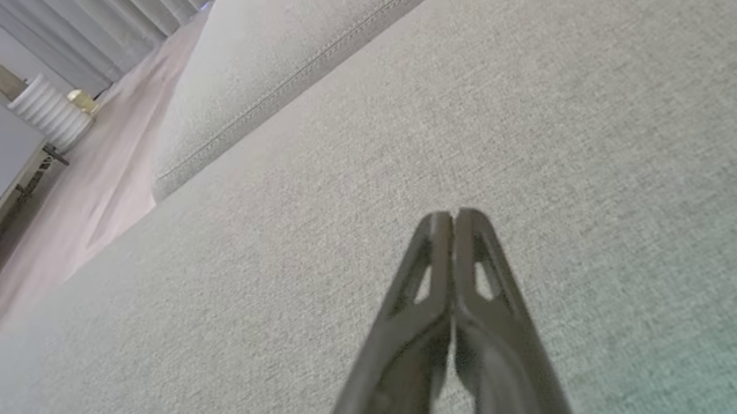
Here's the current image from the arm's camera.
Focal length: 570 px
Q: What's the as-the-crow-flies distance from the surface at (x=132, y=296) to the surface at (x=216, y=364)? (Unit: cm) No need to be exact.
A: 13
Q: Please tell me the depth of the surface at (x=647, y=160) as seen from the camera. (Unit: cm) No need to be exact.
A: 16
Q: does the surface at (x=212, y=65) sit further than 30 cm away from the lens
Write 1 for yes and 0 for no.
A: 1
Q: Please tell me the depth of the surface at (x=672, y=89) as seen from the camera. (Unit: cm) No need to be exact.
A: 17
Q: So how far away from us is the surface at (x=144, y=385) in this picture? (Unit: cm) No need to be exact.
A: 28
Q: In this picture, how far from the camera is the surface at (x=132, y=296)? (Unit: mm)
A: 357
